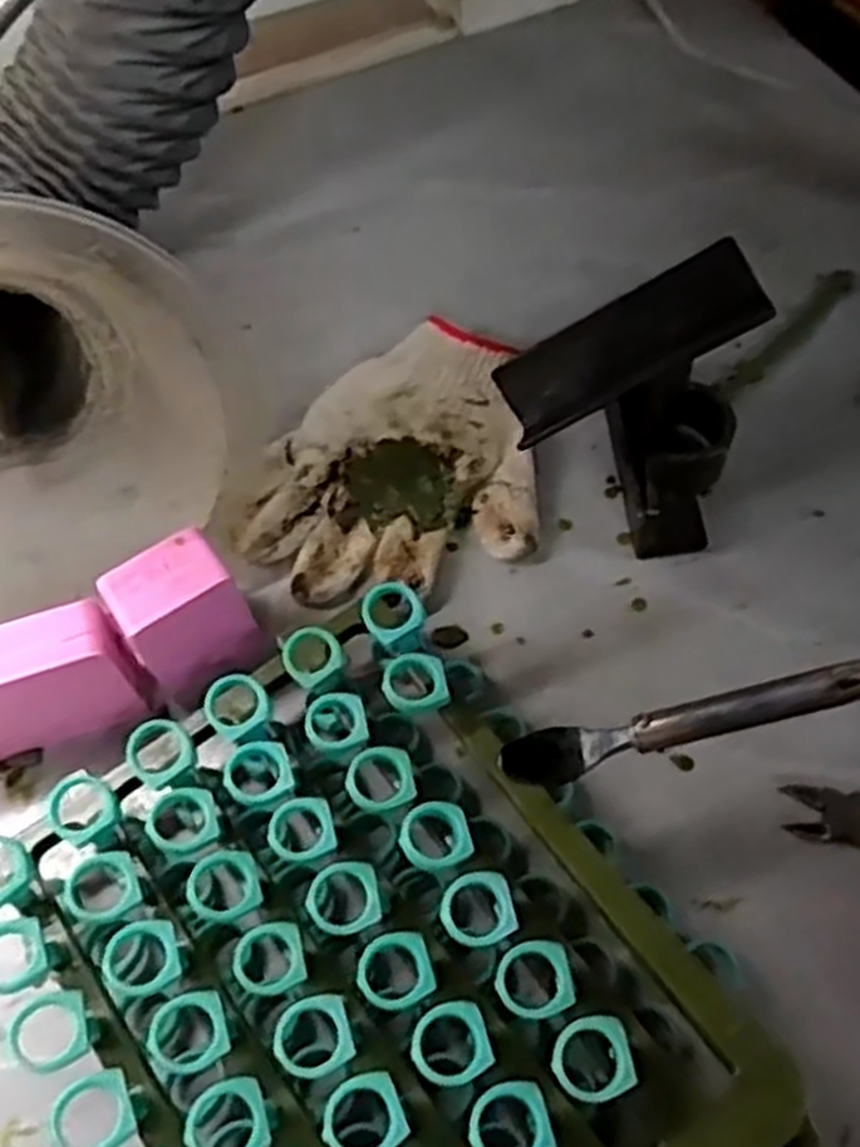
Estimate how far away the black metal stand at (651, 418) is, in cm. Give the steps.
Edge pixels: (520, 448), (772, 303)
Actual size ≈ 14.6 cm
Size in pixels = √((772 − 520)² + (448 − 303)²) = 291 px
Focal length ≈ 1000 px
Depth = focal length × actual size ÷ size in pixels = 1000 × 14.6 ÷ 291 = 50.2 cm
